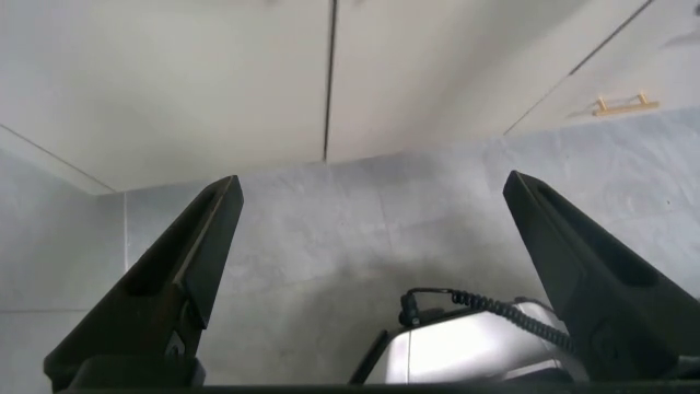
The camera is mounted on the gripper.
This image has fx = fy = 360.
Would you say the spot at pixel (31, 379) or the grey floor at (328, 263) is farther from the camera?
1. the grey floor at (328, 263)
2. the spot at pixel (31, 379)
Answer: 1.
Which of these two is further from the camera: the spot at pixel (256, 118), the spot at pixel (388, 170)?
1. the spot at pixel (388, 170)
2. the spot at pixel (256, 118)
Answer: 1.
depth of the spot at pixel (46, 233)
1. 188.5 centimeters
2. 96.5 centimeters
3. 49.4 centimeters
4. 368.2 centimeters
Answer: 3.
